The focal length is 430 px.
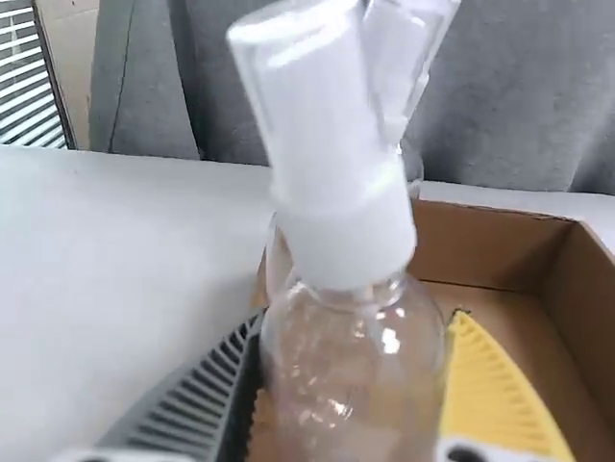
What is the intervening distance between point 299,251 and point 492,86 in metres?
0.266

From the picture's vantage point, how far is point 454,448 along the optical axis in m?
0.072

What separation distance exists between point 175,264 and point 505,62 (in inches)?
9.68

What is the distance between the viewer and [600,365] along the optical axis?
0.613ft

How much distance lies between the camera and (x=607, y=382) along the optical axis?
180 mm

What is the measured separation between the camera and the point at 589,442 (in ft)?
0.574

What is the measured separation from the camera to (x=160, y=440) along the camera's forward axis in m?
0.078

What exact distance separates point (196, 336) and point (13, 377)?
78mm

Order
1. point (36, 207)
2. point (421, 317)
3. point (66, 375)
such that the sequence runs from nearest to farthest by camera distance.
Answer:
1. point (421, 317)
2. point (66, 375)
3. point (36, 207)

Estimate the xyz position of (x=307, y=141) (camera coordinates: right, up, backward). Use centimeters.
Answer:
(0.0, 1.5, -7.1)

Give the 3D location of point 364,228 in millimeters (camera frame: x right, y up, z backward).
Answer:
(10, 1, -79)

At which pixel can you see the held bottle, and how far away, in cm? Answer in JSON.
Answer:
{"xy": [336, 328], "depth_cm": 9.2}

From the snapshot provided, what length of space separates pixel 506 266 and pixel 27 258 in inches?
10.64

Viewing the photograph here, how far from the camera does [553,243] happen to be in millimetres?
228

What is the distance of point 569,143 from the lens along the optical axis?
32.6 cm

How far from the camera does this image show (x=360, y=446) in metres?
0.096

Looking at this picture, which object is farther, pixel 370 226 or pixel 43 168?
pixel 43 168

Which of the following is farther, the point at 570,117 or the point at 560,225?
the point at 570,117
